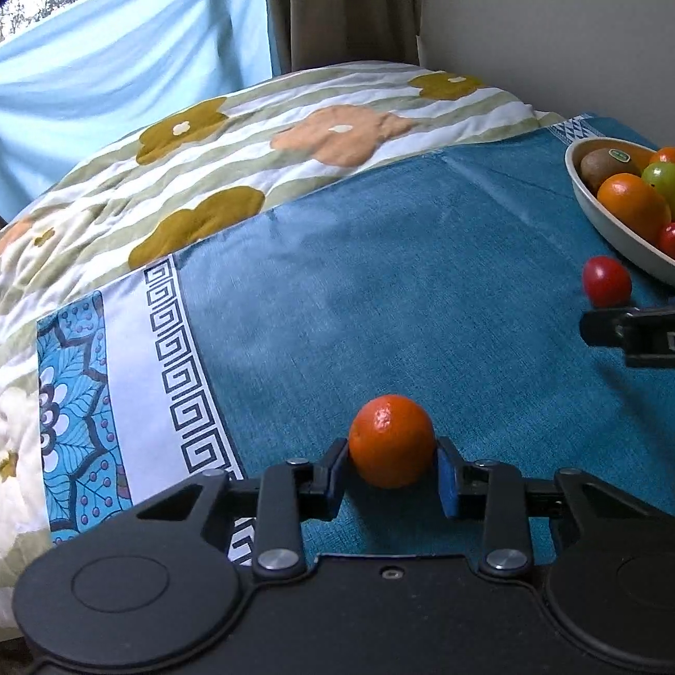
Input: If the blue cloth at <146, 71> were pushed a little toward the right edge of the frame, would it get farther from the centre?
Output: no
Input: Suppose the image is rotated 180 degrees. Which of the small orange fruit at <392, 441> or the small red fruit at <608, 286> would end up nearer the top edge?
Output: the small orange fruit
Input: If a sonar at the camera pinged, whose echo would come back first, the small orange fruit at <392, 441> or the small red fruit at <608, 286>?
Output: the small orange fruit
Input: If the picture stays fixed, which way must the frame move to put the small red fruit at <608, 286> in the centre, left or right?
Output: right
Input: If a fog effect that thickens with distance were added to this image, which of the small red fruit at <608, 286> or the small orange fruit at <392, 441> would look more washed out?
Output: the small red fruit
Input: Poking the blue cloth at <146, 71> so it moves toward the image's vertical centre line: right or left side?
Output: left
